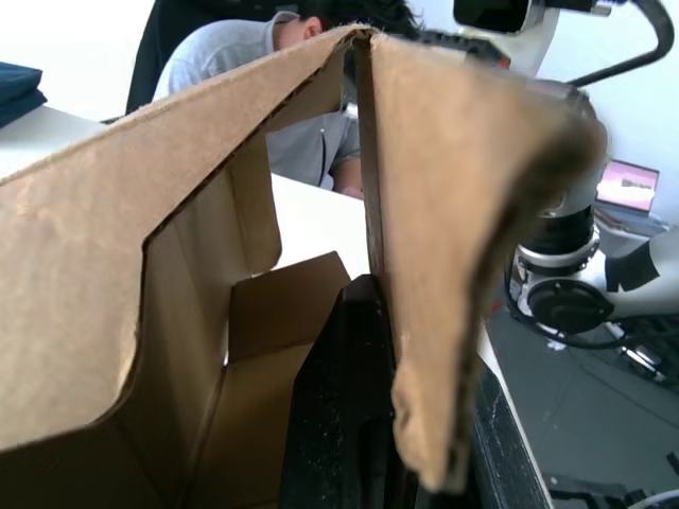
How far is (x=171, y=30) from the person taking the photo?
0.890 metres

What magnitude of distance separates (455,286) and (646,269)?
333mm

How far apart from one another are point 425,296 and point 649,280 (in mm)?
329

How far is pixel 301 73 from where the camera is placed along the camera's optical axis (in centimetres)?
5.9

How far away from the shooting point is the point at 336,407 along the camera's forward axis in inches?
2.44

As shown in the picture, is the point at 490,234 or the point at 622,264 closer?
the point at 490,234

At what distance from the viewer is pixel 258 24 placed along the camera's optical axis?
0.845m

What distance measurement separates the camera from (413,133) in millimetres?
65

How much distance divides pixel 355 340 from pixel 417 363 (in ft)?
0.037

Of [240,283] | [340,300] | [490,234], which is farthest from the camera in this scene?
[240,283]

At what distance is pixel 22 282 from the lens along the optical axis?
6.1cm

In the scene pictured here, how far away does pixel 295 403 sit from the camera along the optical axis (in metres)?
0.063

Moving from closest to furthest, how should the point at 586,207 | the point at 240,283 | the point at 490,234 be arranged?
the point at 490,234, the point at 240,283, the point at 586,207

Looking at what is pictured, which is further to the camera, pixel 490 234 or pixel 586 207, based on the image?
pixel 586 207

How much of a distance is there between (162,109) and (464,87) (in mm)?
41

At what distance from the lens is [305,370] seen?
2.71 inches

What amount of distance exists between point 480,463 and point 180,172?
5.7cm

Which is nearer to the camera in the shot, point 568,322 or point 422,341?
point 422,341

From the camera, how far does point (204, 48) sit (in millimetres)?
796

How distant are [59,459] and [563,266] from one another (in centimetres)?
33.4

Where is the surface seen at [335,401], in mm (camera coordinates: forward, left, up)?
(63, 1, -22)

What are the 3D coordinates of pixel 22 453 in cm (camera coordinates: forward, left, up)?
(6.1, 4.6, -3.0)

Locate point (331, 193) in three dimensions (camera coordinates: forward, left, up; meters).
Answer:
(0.561, 0.011, 0.078)
